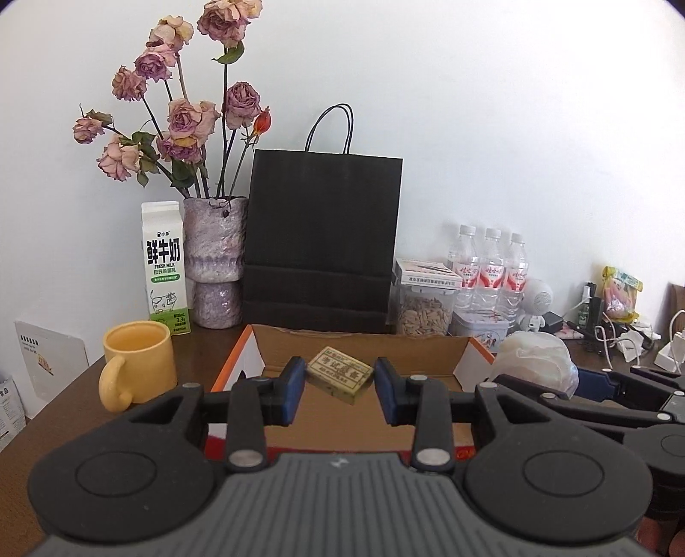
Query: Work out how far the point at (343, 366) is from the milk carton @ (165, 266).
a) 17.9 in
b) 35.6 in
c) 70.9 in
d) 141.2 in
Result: a
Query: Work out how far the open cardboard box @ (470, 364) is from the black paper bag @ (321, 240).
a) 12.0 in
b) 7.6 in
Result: a
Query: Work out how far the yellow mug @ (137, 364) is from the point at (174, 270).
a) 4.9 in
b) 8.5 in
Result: b
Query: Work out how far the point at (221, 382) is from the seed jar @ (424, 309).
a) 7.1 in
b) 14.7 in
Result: b
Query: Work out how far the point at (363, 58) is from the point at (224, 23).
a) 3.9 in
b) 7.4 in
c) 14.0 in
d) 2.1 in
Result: c
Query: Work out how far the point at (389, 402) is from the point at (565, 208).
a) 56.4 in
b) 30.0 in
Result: b
